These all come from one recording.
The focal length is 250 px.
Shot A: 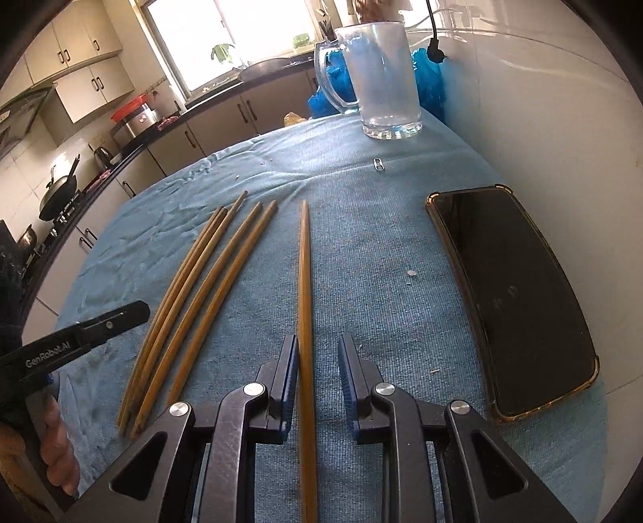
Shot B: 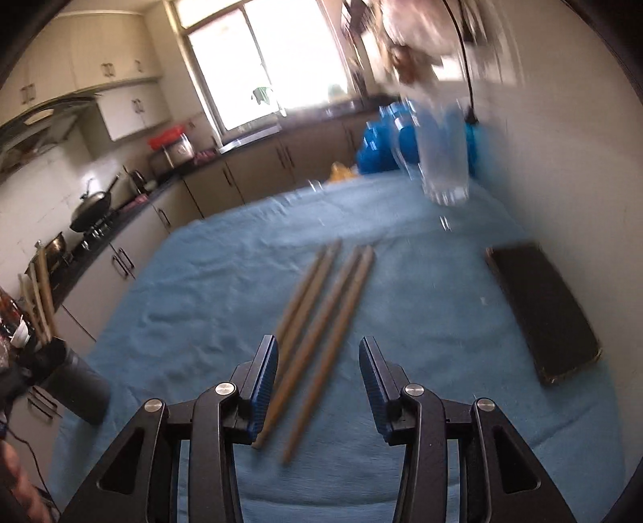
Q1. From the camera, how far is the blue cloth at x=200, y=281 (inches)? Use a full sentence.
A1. Seen from the camera, the blue cloth at x=200, y=281 lies at a depth of 13.6 inches.

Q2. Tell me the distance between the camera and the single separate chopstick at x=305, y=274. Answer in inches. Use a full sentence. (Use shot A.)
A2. Relative to the camera, the single separate chopstick at x=305, y=274 sits at a depth of 6.4 inches.

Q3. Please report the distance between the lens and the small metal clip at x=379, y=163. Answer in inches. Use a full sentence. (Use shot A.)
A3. The small metal clip at x=379, y=163 appears at a camera distance of 8.8 inches.

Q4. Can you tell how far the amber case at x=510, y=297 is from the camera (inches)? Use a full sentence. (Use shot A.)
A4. The distance between the lens and the amber case at x=510, y=297 is 4.2 inches.

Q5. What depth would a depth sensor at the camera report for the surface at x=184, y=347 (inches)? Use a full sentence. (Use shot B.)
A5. The z-distance from the camera to the surface at x=184, y=347 is 9.9 inches.

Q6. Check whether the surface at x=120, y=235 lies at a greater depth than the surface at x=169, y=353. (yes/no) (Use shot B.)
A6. Yes.

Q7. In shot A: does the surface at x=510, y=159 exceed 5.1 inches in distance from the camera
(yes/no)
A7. Yes.

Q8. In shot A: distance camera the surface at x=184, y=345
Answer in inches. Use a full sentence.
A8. Relative to the camera, the surface at x=184, y=345 sits at a depth of 6.2 inches.

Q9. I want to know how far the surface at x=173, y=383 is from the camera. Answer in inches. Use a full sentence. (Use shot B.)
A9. Seen from the camera, the surface at x=173, y=383 lies at a depth of 8.4 inches.

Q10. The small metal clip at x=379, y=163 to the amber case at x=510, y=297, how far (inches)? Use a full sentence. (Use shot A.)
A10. The direct distance between the small metal clip at x=379, y=163 and the amber case at x=510, y=297 works out to 7.0 inches.

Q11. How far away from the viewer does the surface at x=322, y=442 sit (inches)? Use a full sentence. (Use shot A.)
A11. Along the camera's viewing axis, the surface at x=322, y=442 is 4.0 inches out.

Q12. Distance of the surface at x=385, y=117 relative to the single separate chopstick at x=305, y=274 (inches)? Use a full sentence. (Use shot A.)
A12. The real-world distance between the single separate chopstick at x=305, y=274 and the surface at x=385, y=117 is approximately 8.7 inches.

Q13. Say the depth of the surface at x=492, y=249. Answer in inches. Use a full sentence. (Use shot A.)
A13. The surface at x=492, y=249 appears at a camera distance of 5.0 inches.

